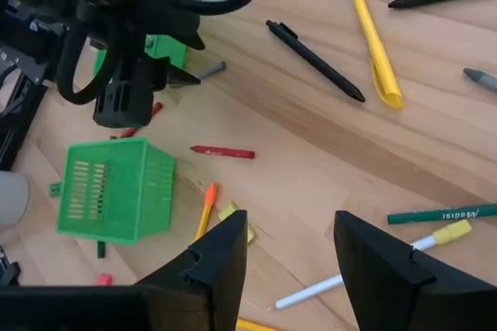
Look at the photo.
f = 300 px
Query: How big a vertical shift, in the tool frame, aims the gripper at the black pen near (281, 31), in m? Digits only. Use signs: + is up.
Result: 0.081
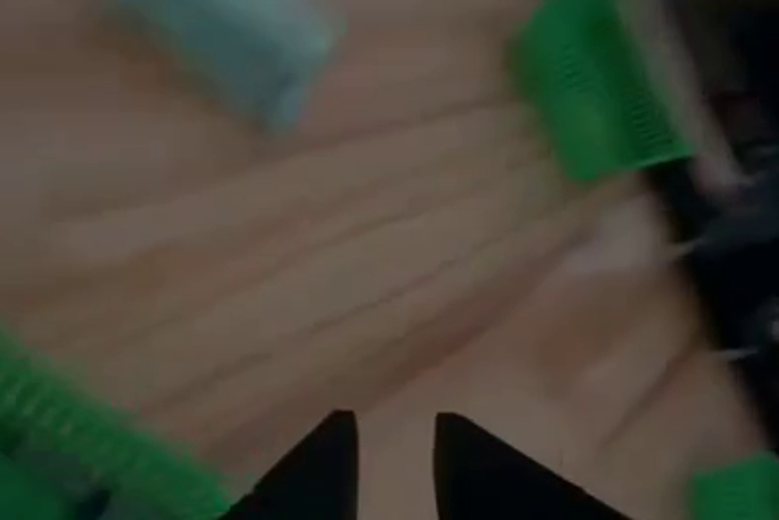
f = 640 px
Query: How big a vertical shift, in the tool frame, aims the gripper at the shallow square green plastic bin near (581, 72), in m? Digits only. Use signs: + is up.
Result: 0.077
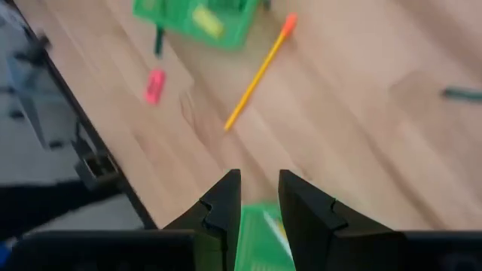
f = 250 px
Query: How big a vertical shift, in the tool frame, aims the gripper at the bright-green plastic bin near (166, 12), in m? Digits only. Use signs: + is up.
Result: 0.101
